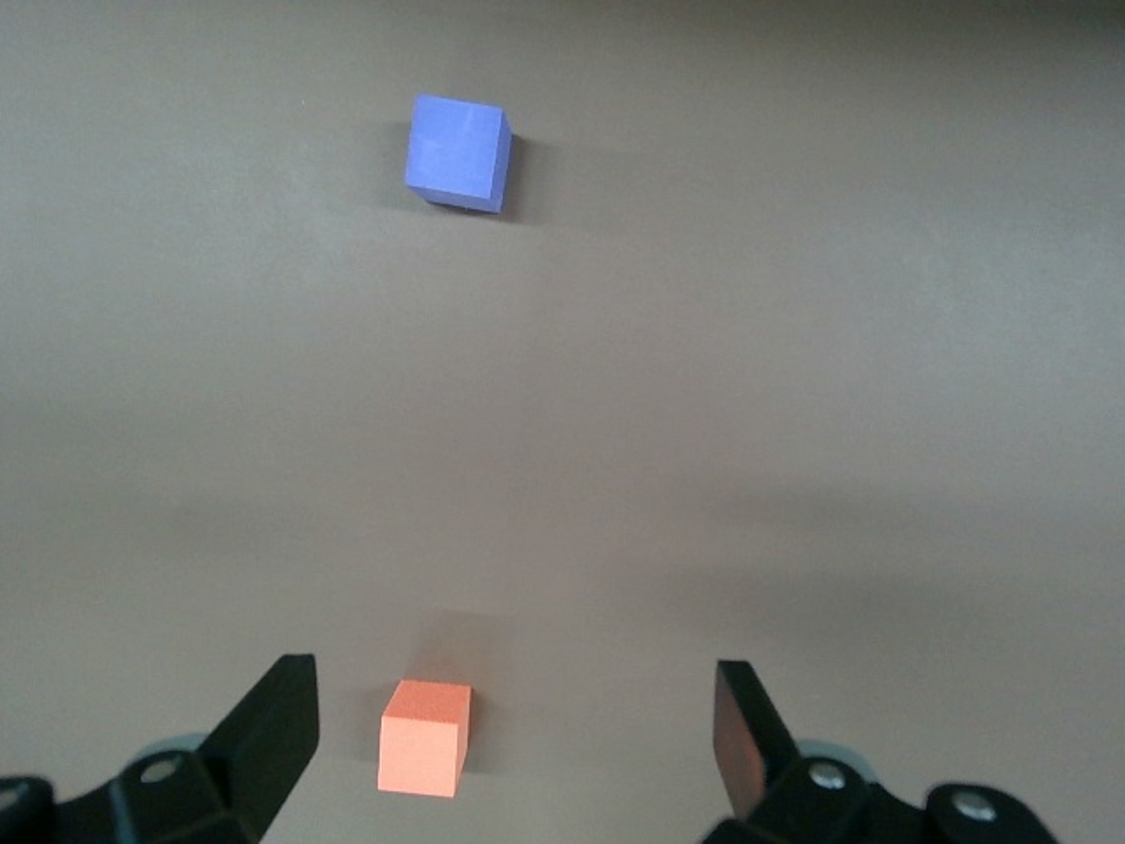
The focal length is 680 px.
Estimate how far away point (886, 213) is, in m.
0.513
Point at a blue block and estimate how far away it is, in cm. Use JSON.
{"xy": [459, 150], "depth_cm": 45.7}
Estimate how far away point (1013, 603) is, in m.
0.557
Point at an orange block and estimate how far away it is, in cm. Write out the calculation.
Location: (424, 730)
Edge pixels: (380, 733), (465, 742)
Span in pixels = sqrt((465 - 380)^2 + (742 - 733)^2) = 85 px
Real span: about 6.7 cm
Distance = focal length * real span / span in pixels = 680 * 6.7 / 85 = 53.6 cm
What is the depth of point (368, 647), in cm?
57.4
